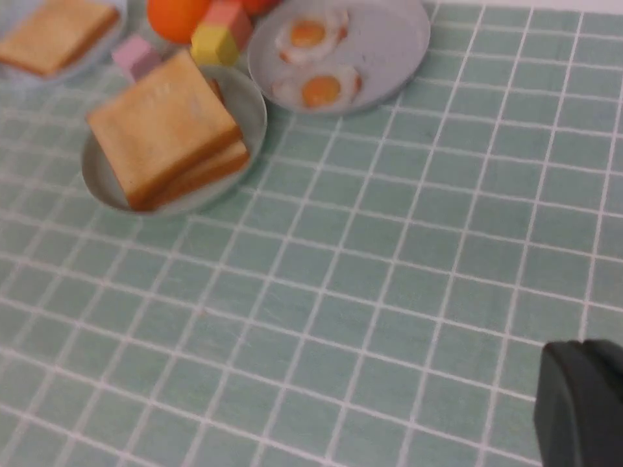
Are the camera and the spot at pixel column 319, row 160 separated by more than 100 centimetres? Answer yes or no. no
I'm trying to figure out if the spot at pixel column 528, row 340 or the spot at pixel column 24, row 418 is closer to the camera. Which? Looks like the spot at pixel column 528, row 340.
Determine whether the spot at pixel column 75, row 194 is positioned at a distance of less than 40 centimetres from the camera. Answer yes or no. no
Which sits further from the lens, the spot at pixel column 180, row 181 or the spot at pixel column 570, row 407? The spot at pixel column 180, row 181 is further away.
How far into the scene is the spot at pixel column 205, row 139, counting from the camera? About 52.2 centimetres from the camera.
